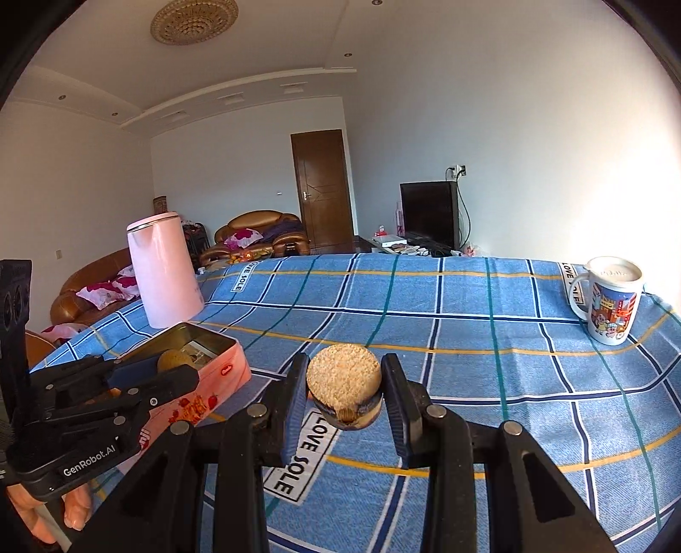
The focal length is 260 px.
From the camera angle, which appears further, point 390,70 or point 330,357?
point 390,70

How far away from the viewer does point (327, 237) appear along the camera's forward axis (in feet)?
14.916

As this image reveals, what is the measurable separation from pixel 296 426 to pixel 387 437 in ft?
0.447

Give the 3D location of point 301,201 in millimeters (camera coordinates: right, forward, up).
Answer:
(-725, 4242, 1559)

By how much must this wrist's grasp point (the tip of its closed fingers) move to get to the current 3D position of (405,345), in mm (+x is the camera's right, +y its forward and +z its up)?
(73, 174, -26)

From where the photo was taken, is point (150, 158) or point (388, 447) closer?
point (388, 447)

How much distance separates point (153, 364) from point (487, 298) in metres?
0.400

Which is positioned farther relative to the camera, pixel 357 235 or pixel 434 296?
pixel 357 235

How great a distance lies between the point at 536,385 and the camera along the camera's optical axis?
19.4 cm

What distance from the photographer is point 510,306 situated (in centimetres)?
32.2

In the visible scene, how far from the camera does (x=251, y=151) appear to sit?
371.1 centimetres

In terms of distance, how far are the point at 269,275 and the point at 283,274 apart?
3.3cm

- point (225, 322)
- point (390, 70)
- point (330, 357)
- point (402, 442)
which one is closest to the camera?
point (402, 442)

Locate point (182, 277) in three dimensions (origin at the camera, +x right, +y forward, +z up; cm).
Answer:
(-31.6, 44.2, 3.0)

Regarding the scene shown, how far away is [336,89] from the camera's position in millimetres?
3353

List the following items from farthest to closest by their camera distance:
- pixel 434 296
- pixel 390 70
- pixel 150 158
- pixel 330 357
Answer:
1. pixel 150 158
2. pixel 390 70
3. pixel 434 296
4. pixel 330 357

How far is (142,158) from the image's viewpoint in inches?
118.69

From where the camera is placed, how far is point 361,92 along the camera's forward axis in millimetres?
2789

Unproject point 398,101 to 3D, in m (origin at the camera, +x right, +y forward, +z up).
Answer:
(0.529, 1.982, 1.846)

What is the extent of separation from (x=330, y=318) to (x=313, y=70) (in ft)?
12.866

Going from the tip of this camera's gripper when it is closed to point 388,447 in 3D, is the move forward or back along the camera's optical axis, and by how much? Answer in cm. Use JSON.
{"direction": "forward", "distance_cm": 4.8}

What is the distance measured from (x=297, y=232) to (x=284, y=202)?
1009 mm

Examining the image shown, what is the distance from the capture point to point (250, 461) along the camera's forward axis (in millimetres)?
55

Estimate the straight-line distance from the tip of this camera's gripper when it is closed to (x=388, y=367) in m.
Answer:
0.030

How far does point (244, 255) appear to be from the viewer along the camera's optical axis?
112.53 inches

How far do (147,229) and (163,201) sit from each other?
444.2 cm

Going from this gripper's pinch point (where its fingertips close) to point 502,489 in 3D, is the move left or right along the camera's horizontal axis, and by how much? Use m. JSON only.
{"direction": "right", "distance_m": 0.042}
